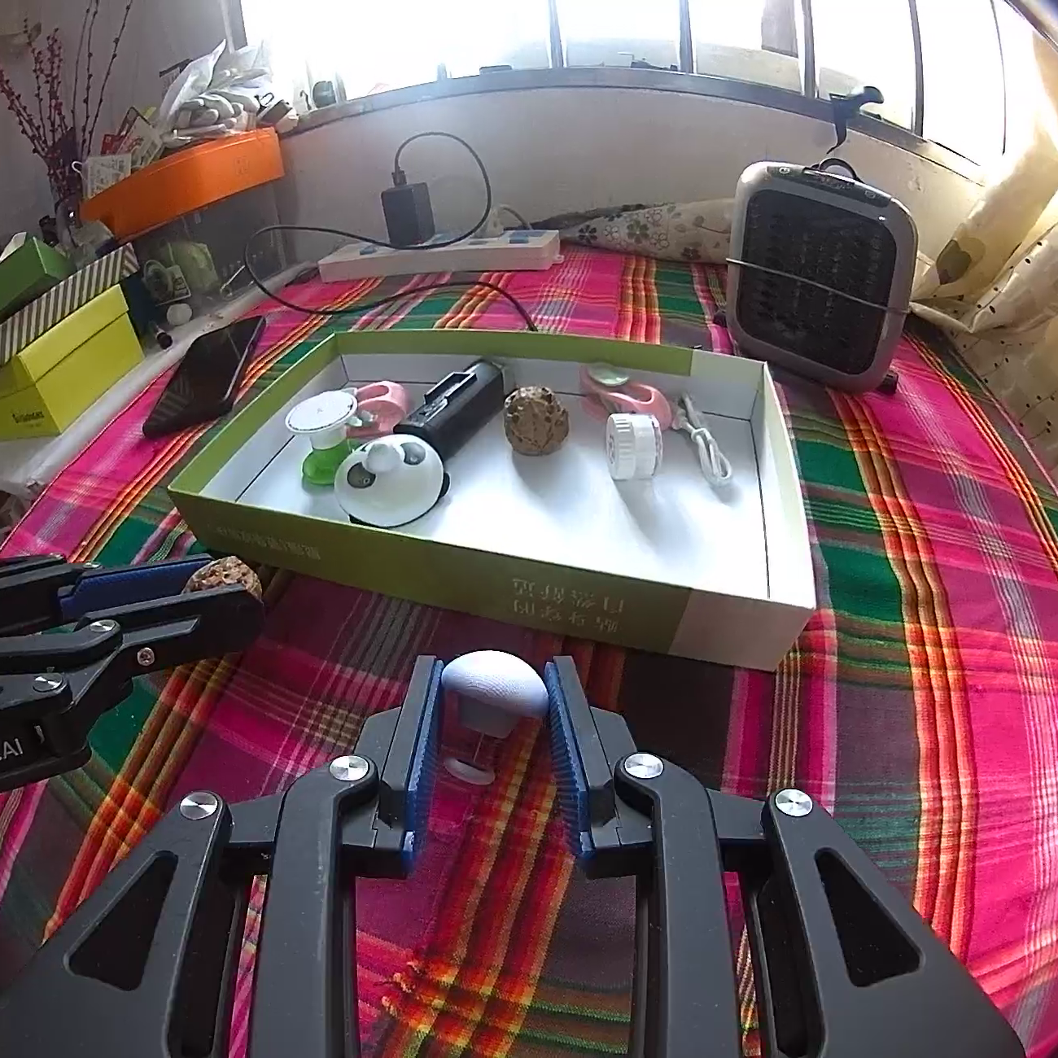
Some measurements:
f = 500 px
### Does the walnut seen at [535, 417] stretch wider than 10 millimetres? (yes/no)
yes

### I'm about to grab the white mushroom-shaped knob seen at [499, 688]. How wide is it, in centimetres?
Approximately 2.0 centimetres.

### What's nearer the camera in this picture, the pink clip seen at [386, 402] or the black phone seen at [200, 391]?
The pink clip is closest.

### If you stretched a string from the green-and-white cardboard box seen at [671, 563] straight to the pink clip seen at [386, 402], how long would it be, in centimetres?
The distance is about 15.0 centimetres.

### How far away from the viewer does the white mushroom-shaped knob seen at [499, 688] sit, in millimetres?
That's 106 millimetres.

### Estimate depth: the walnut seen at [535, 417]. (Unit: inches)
The camera is 8.0 inches from the walnut seen at [535, 417].

